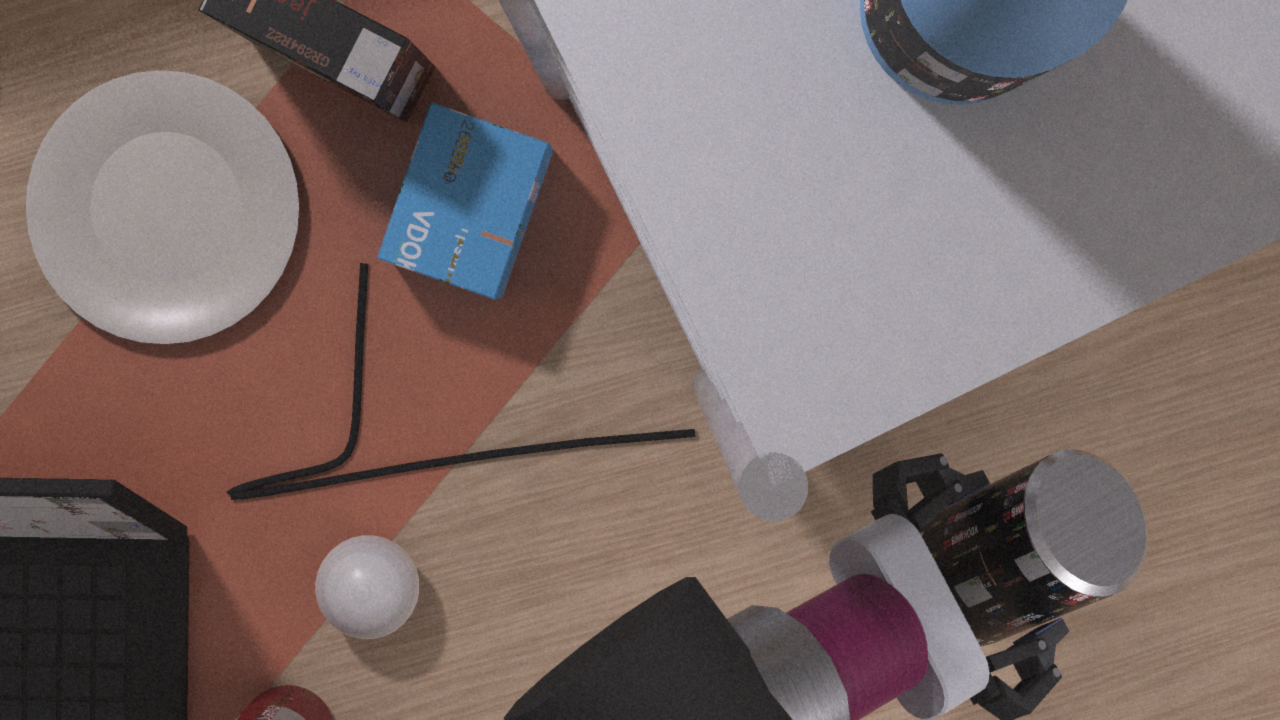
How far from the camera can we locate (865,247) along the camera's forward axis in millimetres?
729

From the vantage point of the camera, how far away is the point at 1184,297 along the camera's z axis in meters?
1.411

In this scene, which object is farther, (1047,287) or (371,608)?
(371,608)

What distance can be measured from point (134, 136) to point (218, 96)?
5.4 cm

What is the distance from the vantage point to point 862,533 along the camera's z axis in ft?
3.954

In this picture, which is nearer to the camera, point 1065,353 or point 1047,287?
point 1047,287

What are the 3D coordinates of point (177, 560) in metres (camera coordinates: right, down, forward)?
(-0.257, 0.111, 1.403)

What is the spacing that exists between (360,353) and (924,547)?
36.5 cm

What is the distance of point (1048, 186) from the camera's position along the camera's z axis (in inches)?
28.67

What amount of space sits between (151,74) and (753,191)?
29.00 inches

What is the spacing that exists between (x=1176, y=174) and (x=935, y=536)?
0.561 meters

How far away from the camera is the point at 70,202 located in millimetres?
1399

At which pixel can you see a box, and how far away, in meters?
[465, 201], 1.336 meters

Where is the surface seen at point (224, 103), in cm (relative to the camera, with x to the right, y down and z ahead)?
(-22.9, -14.2, 139.3)

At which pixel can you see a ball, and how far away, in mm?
[367, 587], 1359 mm

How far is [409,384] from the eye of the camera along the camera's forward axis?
1.412m

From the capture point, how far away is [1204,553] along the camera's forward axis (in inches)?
55.73

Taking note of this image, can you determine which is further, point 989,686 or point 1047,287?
point 989,686

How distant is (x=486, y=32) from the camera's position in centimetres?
140.5
